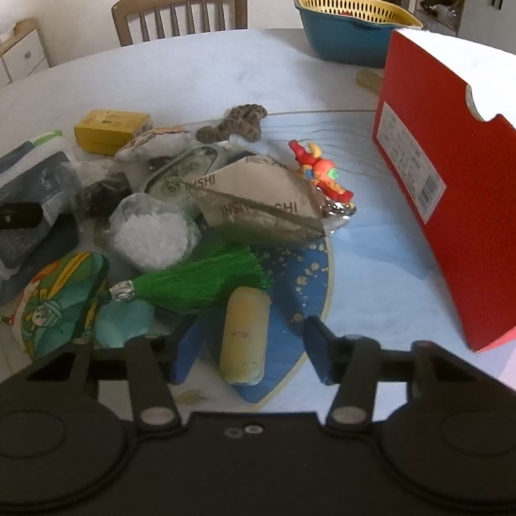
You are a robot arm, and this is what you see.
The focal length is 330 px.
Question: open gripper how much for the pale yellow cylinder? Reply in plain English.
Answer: 0.9 inches wide.

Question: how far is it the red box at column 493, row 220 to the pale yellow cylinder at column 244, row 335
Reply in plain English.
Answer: 5.6 inches or so.

